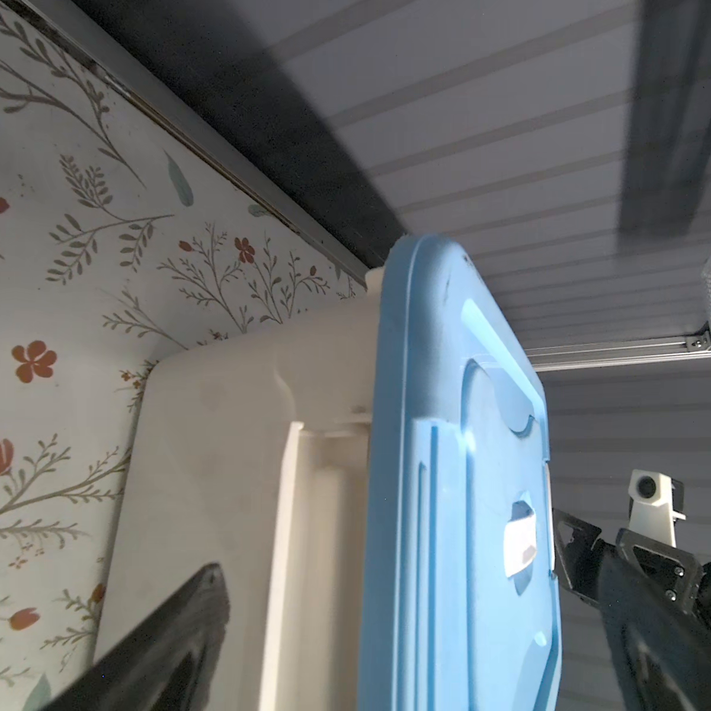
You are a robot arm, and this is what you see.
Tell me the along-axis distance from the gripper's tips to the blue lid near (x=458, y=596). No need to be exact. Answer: About 3 cm along the axis.
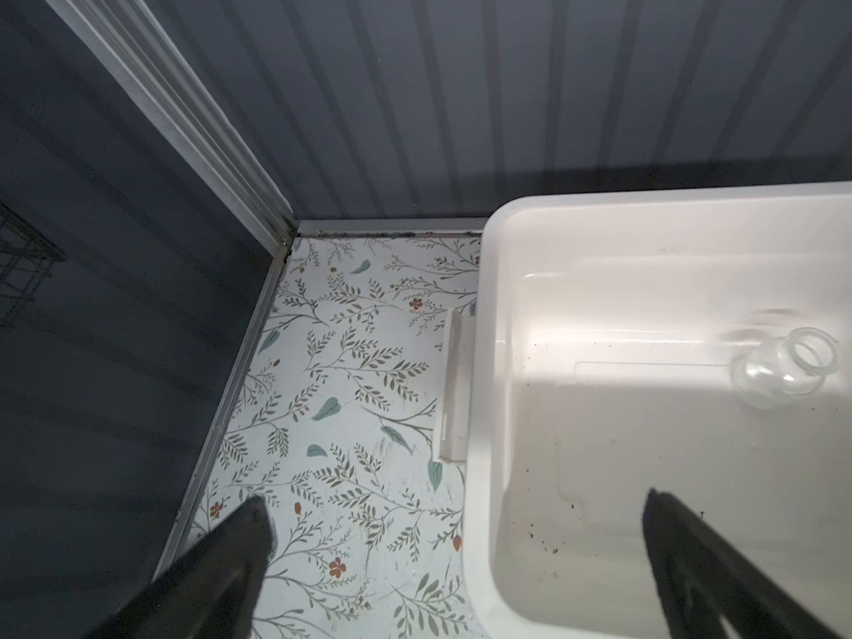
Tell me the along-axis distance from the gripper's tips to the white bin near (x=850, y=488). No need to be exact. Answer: About 14 cm along the axis.
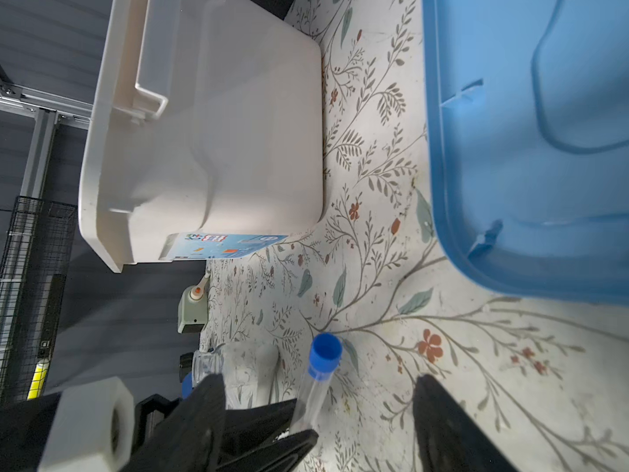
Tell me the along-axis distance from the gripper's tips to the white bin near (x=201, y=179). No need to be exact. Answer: About 13 cm along the axis.
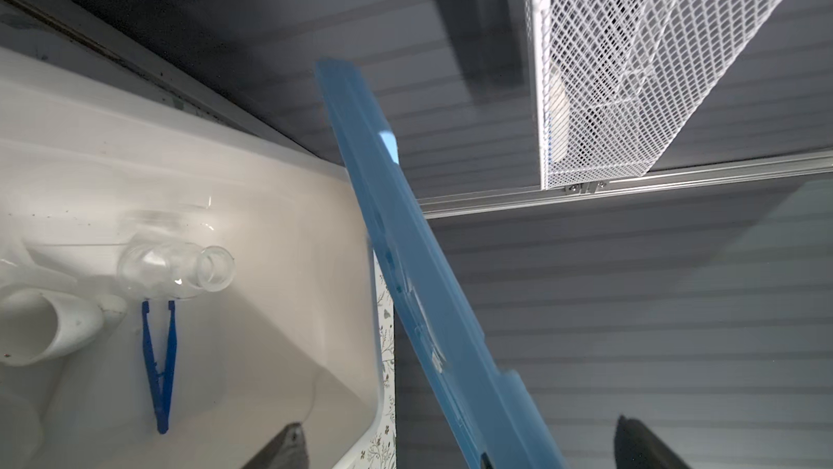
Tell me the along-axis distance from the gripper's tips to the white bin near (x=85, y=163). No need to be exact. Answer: About 13 cm along the axis.
